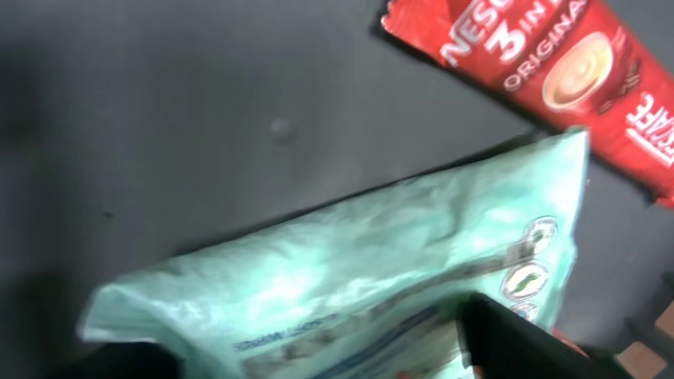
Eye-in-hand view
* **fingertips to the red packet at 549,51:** 8.5 cm
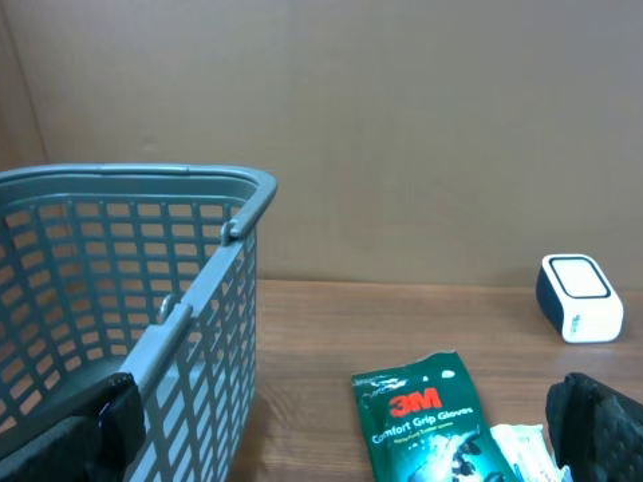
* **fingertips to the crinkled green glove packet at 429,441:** 39.2 cm
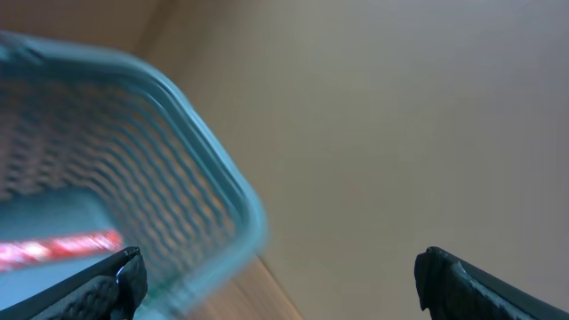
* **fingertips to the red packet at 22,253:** 44.6 cm
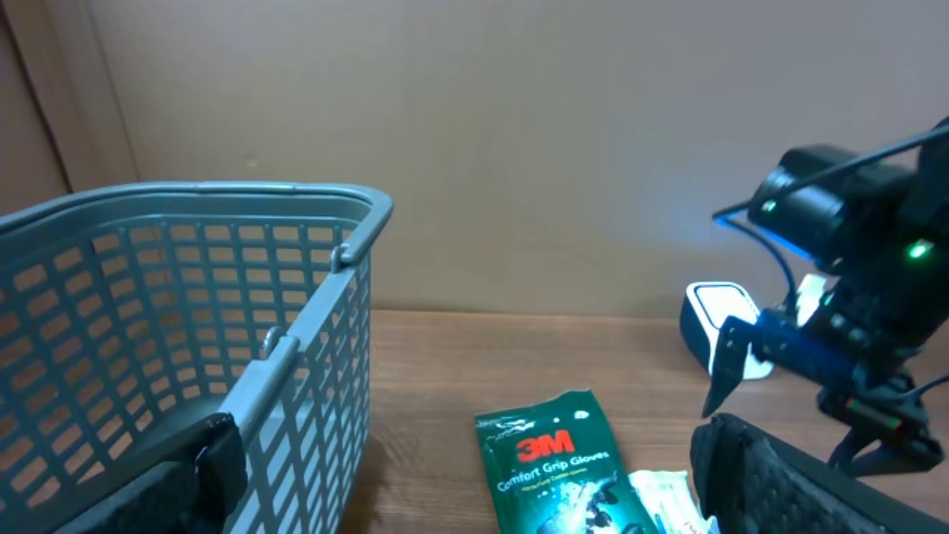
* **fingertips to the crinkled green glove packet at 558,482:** 39.5 cm
